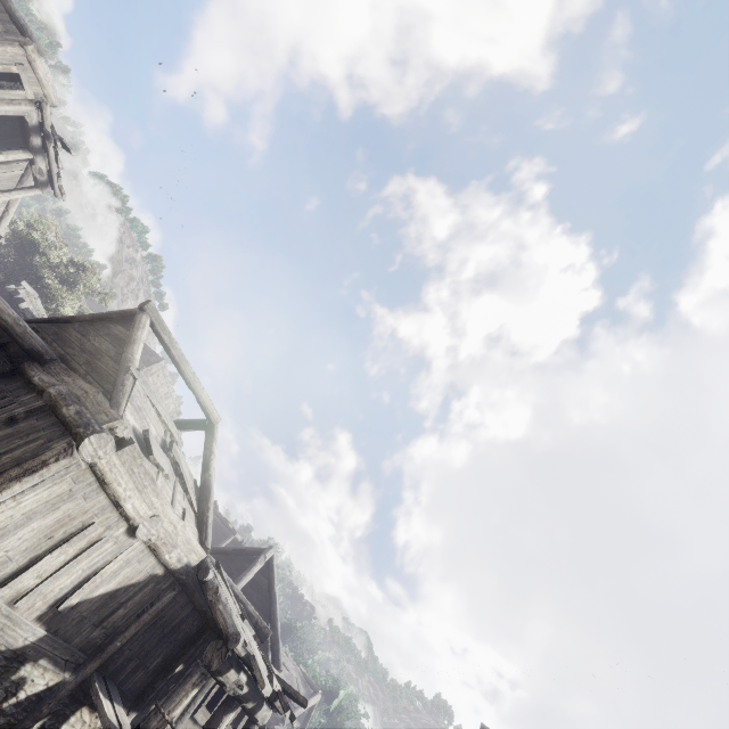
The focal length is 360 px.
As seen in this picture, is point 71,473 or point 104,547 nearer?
point 71,473

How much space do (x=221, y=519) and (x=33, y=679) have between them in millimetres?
29017

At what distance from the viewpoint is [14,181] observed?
1886 cm

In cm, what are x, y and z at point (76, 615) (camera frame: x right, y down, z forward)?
(-595, 519, 754)

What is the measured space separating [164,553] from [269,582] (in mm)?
11068

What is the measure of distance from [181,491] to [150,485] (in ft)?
6.29

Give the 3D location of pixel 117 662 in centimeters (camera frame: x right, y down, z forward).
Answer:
(-582, 703, 860)

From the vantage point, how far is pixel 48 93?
14.5 metres

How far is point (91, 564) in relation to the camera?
7469 mm

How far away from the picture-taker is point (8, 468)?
6.16m

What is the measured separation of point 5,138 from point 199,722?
2519cm

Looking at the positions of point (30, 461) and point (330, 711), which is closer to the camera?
point (30, 461)

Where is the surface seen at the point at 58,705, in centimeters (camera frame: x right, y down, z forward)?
(-649, 724, 774)

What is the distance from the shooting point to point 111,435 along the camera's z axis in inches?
277

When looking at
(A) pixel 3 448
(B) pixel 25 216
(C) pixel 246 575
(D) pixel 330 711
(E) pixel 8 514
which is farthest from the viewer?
(D) pixel 330 711

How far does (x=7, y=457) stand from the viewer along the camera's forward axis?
638 centimetres

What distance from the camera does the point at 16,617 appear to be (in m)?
6.56

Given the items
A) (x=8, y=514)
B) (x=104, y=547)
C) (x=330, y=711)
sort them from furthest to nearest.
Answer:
(x=330, y=711)
(x=104, y=547)
(x=8, y=514)

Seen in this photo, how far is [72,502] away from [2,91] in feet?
54.0

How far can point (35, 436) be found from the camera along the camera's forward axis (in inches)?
270

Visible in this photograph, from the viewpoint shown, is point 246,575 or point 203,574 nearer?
point 203,574

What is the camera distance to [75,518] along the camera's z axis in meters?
6.99

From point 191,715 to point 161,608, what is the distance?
5350 mm
